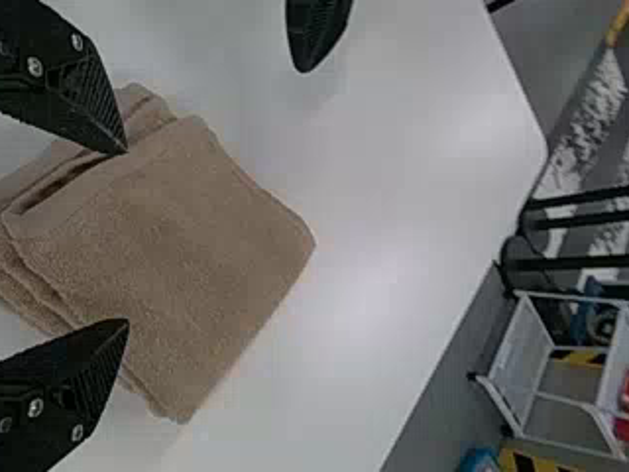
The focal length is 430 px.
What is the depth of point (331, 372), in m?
0.43
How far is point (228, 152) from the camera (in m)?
0.39
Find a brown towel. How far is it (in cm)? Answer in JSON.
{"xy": [164, 246], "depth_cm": 31.8}
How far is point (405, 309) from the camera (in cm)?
50.2
